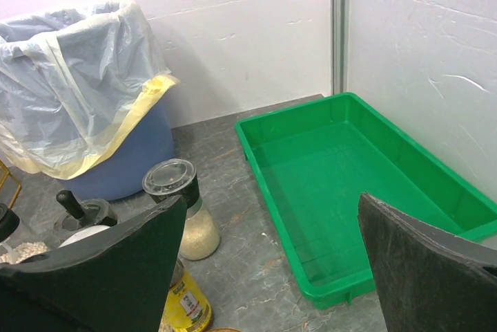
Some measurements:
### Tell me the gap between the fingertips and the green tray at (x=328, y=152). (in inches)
16.5 in

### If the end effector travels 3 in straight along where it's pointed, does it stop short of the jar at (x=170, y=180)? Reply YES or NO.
YES

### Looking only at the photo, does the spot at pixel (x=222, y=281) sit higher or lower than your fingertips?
Lower

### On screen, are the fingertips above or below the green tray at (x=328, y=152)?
Below

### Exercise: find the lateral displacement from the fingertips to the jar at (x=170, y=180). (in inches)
Left by 4.6 in

